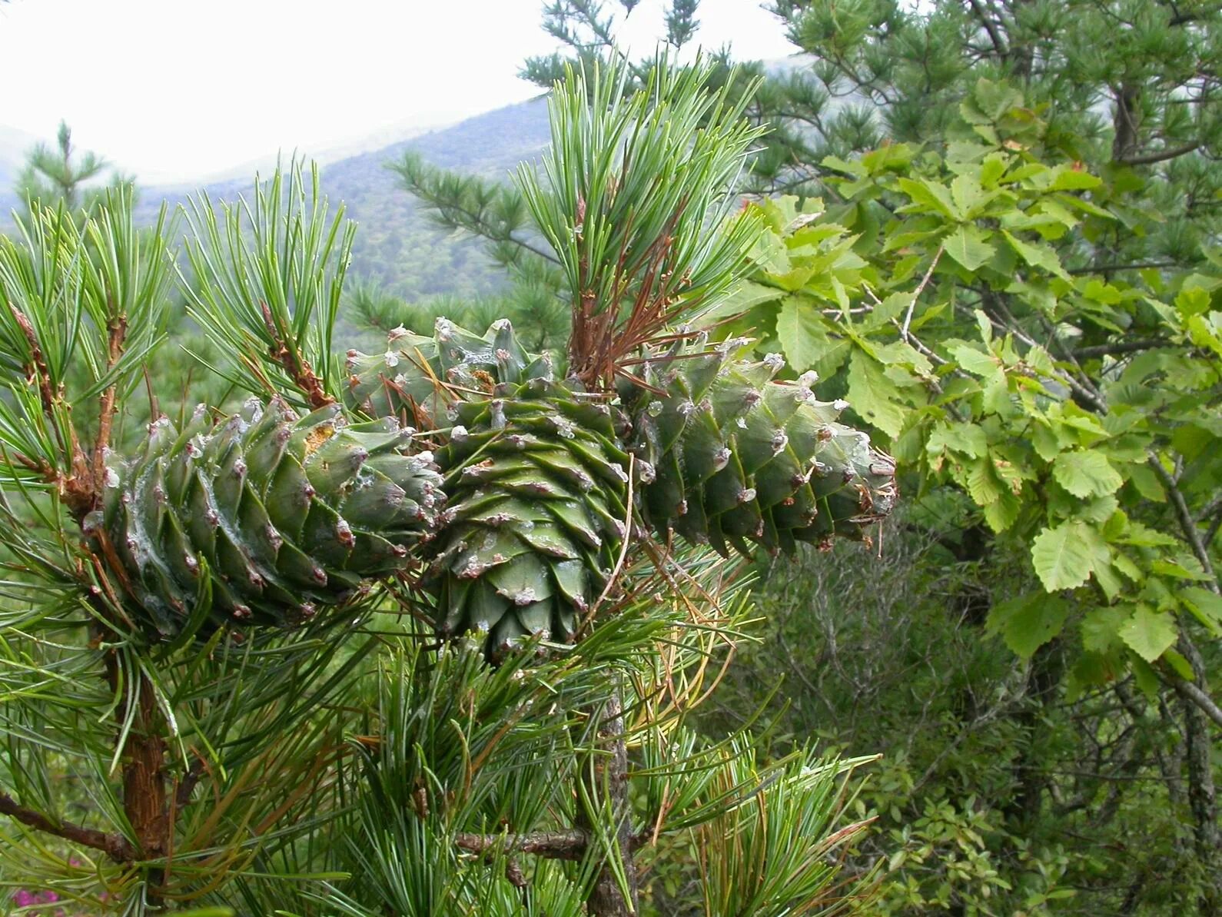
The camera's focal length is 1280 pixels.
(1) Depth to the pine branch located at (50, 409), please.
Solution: About 497 mm
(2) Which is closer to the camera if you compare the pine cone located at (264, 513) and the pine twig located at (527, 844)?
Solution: The pine cone
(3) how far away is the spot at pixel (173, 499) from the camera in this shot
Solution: About 455 mm
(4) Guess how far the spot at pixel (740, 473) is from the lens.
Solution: About 520 mm
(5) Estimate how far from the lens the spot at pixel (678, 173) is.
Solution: About 566 mm
